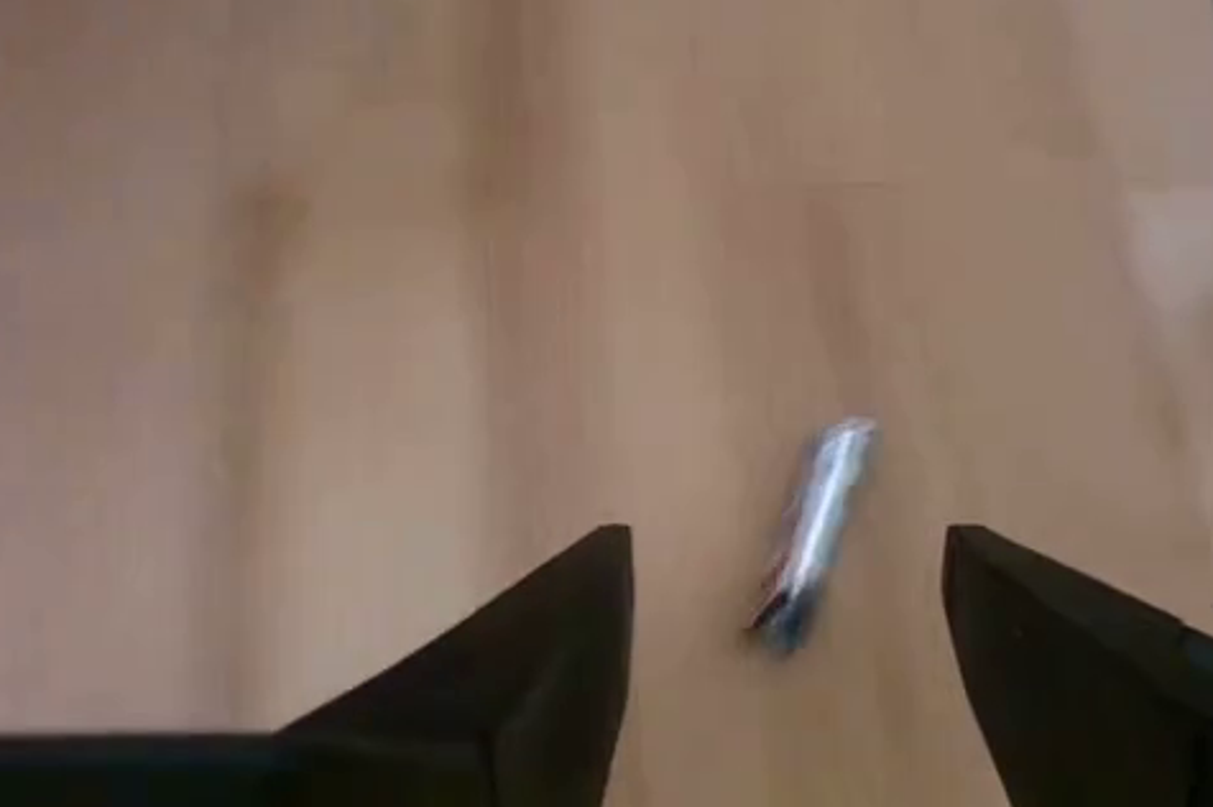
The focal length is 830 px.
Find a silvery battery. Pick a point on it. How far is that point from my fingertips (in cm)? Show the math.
Where the fingertips would meet: at (803, 567), depth: about 11.0 cm
Silvery battery: at (836, 463), depth: about 14.6 cm
Ahead = object depth - fingertip depth = 14.6 - 11.0 = 3.6 cm
Right of the fingertips: about 0.9 cm
Down from the fingertips: about -1.2 cm
Straight-line distance = sqrt(ahead^2 + right^2 + down^2) = sqrt(3.6^2 + 0.9^2 + (-1.2)^2) = 3.9 cm
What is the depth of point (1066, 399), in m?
0.16
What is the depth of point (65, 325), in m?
0.14
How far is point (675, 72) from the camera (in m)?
0.17
